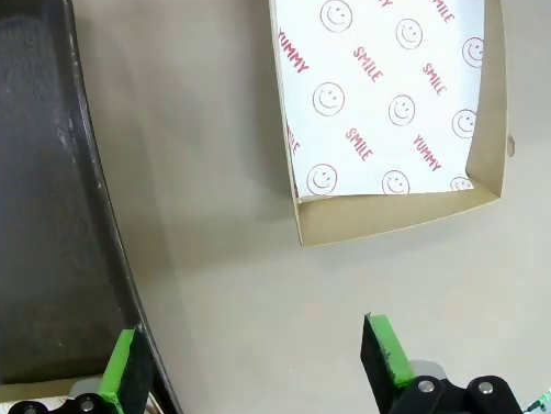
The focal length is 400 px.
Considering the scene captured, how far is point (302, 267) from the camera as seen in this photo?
236 millimetres

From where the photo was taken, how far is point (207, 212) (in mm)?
211

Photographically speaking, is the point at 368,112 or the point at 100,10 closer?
the point at 100,10

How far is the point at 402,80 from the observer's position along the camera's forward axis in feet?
0.684

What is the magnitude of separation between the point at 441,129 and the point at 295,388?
0.204m

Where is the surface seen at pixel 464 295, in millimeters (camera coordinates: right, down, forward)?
(150, 70, 285)

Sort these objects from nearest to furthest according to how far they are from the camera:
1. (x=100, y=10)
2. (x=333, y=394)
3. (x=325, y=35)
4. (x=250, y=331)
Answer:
1. (x=100, y=10)
2. (x=325, y=35)
3. (x=250, y=331)
4. (x=333, y=394)

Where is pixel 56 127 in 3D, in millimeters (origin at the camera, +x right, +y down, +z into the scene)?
(-106, -38, 170)

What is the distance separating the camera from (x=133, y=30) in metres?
0.170

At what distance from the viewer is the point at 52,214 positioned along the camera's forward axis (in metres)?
0.184

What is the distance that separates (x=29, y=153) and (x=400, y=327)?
266mm

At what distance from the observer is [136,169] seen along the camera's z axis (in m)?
0.194

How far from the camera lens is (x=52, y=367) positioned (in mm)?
214

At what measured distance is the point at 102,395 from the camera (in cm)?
9.1

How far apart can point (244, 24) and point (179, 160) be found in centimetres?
7.6

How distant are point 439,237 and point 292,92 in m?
0.143

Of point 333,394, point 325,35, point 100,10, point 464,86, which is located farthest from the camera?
point 333,394

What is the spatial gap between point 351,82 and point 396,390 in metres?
0.157

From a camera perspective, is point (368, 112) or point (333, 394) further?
point (333, 394)

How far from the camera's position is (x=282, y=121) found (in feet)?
0.615

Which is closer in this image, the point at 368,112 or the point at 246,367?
the point at 368,112

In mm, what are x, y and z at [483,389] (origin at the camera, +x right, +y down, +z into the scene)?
(55, 48, 88)

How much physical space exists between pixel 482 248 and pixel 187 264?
8.41 inches
